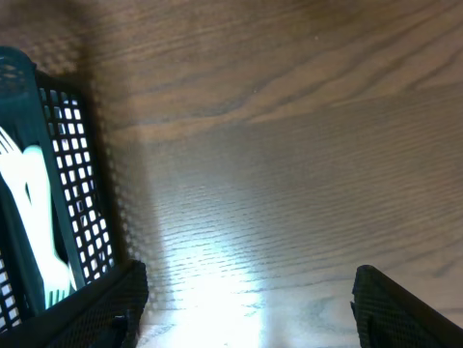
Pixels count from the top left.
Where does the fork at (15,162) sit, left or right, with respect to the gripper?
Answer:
Left
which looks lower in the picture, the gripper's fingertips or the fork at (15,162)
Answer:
The gripper's fingertips
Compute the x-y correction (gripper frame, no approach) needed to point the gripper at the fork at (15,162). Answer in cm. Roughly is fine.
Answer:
22 cm left, 4 cm down
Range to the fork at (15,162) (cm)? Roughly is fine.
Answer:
About 29 cm
